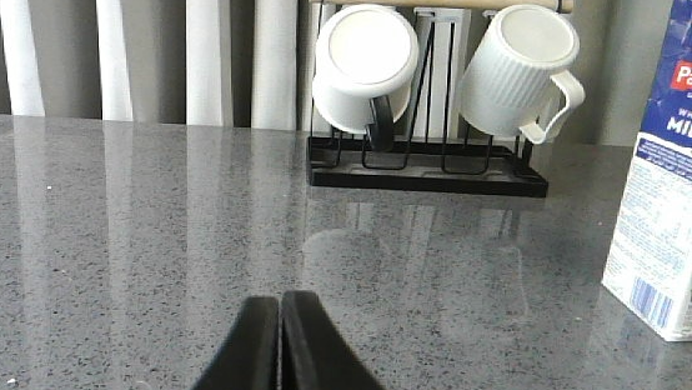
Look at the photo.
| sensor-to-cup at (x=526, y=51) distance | 51.0 centimeters. |
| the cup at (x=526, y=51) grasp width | 9.8 centimeters. |
